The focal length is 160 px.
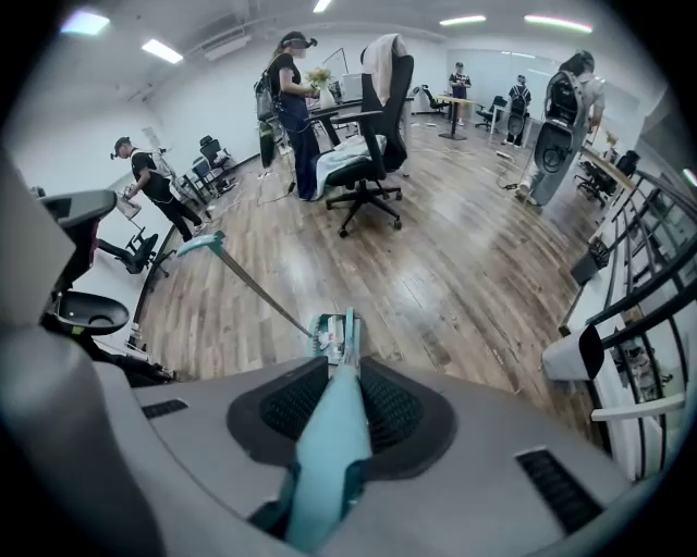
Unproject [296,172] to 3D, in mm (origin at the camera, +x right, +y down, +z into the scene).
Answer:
(-475, -992, 1381)

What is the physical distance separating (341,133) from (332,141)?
307.5 centimetres

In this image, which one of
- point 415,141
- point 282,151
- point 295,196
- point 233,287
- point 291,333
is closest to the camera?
point 291,333

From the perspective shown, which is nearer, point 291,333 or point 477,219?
point 291,333

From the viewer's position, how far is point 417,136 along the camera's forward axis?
7.602 feet

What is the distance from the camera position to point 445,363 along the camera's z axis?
0.632 metres

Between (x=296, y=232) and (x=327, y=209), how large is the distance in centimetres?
35.0

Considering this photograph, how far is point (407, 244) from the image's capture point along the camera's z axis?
3.384ft

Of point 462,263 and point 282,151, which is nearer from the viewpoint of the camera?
point 462,263

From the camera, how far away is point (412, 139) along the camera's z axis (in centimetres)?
221.1

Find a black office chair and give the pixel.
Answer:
(365, 121)

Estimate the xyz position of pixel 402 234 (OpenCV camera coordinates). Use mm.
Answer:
(383, -290, 1083)

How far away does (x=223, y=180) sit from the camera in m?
2.586

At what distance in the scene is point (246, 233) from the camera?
1.501 metres

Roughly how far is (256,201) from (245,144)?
298.5 centimetres

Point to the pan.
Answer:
(328, 332)

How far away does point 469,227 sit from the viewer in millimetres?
1010

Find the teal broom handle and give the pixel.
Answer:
(332, 436)

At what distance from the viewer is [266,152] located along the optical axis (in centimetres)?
110.3

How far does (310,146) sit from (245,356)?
1669mm
